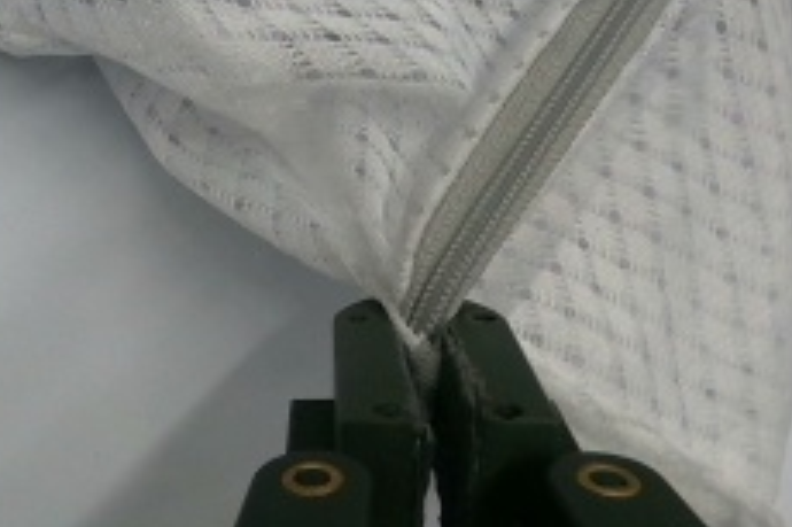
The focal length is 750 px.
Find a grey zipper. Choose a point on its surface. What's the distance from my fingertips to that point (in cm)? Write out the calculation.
Where the fingertips would meet: pixel (411, 363), depth ~ 11.4 cm
Grey zipper: pixel (549, 91), depth ~ 10.4 cm
Forward = object depth - fingertip depth = 10.4 - 11.4 = -1.0 cm
Right of the fingertips ~ 1.8 cm
Down from the fingertips ~ -3.8 cm
Straight-line distance = sqrt(forward**2 + right**2 + down**2) = sqrt((-1.0)**2 + 1.8**2 + (-3.8)**2) = 4.3 cm
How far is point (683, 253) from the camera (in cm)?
11.4
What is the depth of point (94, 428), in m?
0.126
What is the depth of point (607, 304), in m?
0.113
